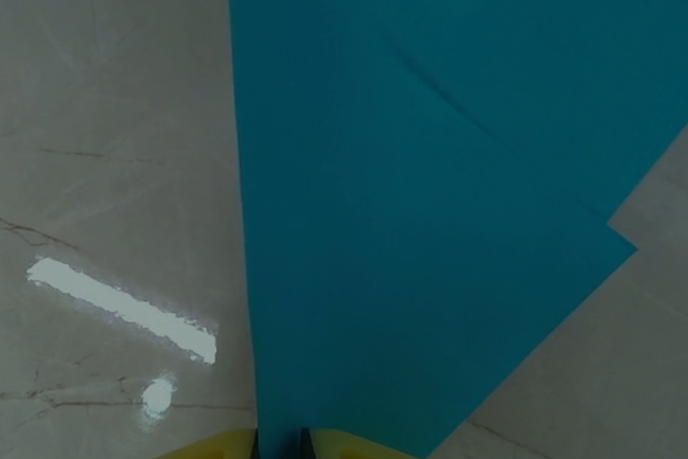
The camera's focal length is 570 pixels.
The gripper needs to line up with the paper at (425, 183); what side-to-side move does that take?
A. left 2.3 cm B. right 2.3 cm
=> B
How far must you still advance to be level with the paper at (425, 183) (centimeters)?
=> 1.9 cm
